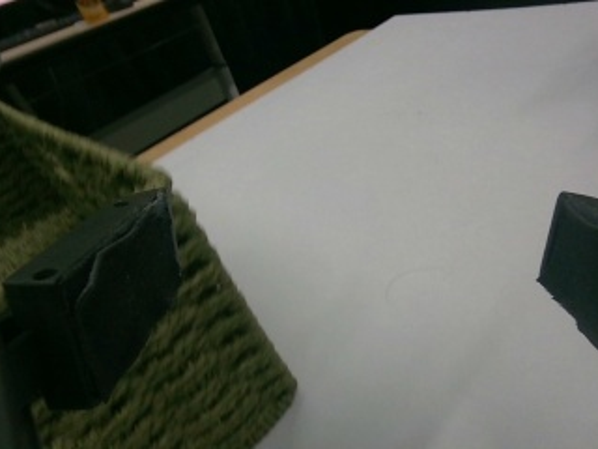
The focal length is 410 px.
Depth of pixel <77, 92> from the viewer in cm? 155.9 cm
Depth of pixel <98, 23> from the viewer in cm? 115.3 cm
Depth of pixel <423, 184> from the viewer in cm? 28.2 cm
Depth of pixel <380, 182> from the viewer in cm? 29.9 cm
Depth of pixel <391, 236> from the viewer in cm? 25.0 cm
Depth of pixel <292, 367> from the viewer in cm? 20.0 cm
